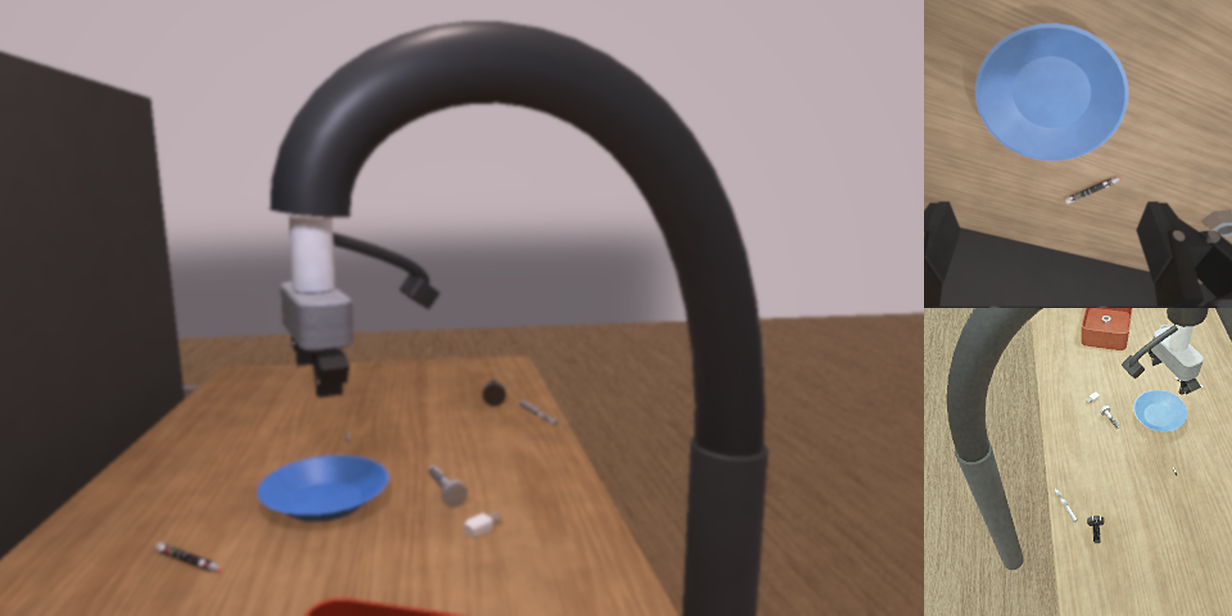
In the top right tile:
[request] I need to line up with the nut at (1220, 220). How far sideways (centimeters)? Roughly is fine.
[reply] 25 cm right.
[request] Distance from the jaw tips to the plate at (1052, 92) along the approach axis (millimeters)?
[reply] Roughly 140 mm.
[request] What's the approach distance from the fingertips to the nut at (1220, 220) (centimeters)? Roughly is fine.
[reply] Roughly 12 cm.
